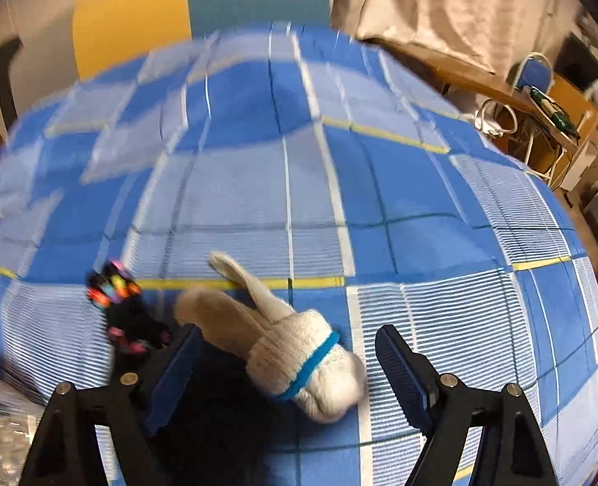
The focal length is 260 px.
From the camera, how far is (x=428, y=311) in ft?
0.532

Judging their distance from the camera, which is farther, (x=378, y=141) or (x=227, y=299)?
(x=378, y=141)

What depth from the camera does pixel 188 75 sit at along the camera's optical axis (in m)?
0.320

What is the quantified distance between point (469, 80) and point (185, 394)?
2.668 feet

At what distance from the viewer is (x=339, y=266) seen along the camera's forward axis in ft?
0.592

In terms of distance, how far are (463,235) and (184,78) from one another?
1.430 ft

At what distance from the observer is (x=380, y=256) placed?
186mm

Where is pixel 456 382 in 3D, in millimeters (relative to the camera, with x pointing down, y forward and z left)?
(46, 65, -55)

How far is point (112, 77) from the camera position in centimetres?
37.6

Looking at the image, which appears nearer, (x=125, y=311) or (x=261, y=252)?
(x=125, y=311)

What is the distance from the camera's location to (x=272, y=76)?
258 mm

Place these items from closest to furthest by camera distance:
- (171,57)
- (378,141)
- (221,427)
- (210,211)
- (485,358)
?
(221,427) < (485,358) < (210,211) < (378,141) < (171,57)

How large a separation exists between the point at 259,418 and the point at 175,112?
1.204ft

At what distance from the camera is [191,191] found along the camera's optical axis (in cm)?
21.4

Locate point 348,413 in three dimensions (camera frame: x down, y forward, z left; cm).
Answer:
(10.3, 12.7, -3.1)

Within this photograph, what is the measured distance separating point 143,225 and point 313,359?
17.8 centimetres

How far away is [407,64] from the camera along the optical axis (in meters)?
0.510

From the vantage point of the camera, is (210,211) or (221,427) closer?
(221,427)

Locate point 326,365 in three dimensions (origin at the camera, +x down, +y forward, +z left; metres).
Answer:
(0.055, 0.105, -0.013)

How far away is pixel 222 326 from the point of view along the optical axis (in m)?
0.136

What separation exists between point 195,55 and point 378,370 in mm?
574

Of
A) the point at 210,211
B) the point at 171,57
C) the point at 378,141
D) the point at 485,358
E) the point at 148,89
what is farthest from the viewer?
the point at 171,57

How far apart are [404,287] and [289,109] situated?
0.203m
